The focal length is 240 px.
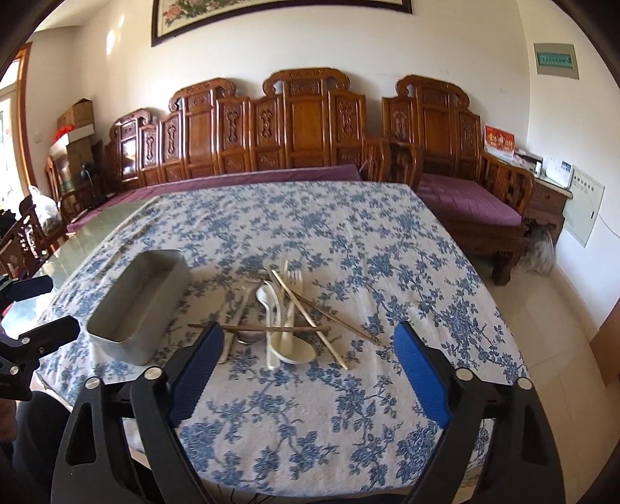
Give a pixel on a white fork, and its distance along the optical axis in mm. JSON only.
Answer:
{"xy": [297, 279], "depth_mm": 388}

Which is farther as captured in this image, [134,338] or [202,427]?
[134,338]

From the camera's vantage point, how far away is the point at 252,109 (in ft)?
4.02

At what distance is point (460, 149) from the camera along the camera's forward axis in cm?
117.3

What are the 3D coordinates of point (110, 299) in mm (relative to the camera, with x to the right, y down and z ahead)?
(-333, 63, 295)

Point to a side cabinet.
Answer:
(550, 198)

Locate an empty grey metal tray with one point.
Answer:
(142, 306)

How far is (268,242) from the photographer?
1.595ft

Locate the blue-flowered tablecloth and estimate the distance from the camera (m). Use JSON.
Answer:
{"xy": [349, 248], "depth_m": 0.454}

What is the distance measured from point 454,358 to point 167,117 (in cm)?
192.9

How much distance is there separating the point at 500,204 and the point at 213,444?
53.37 inches

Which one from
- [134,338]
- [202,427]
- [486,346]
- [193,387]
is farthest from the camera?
[486,346]

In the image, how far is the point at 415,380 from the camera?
0.08 m

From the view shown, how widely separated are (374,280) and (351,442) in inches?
10.00

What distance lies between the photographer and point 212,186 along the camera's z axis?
3.919ft

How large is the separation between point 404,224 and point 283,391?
1.474 ft

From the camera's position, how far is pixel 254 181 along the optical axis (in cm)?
118.4

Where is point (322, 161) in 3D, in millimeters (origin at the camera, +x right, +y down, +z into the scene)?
(86, -592, 1330)

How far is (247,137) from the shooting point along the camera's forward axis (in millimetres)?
1297

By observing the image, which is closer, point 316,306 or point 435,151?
point 316,306

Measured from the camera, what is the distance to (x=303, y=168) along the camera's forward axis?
52.34 inches
